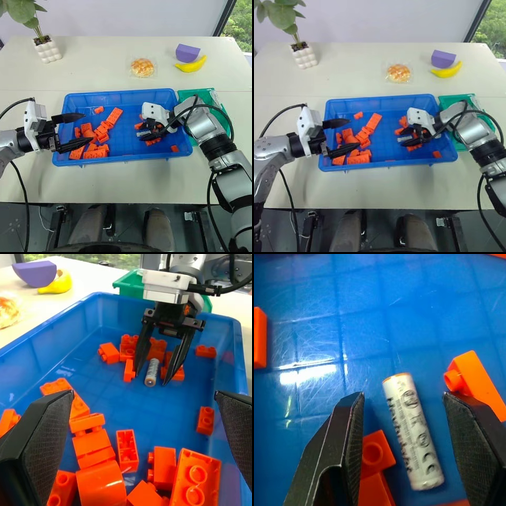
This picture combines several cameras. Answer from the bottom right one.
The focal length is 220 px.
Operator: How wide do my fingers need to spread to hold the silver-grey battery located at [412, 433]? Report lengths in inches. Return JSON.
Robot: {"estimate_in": 0.5}
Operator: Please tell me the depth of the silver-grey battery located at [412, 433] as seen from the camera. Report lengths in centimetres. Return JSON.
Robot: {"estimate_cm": 9.8}
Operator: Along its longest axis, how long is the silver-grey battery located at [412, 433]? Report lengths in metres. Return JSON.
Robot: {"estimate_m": 0.051}
